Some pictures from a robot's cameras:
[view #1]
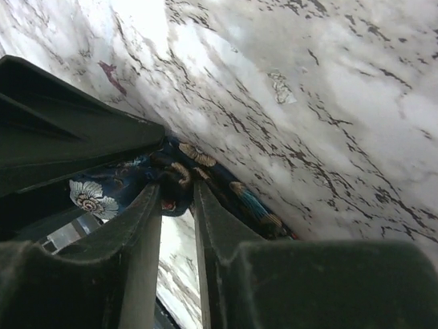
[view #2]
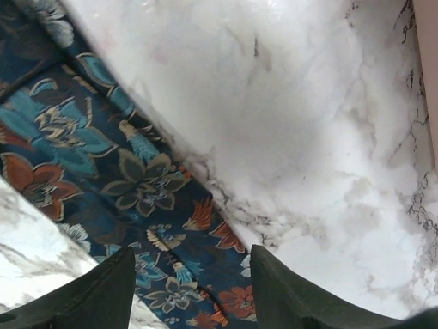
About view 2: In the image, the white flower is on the left.
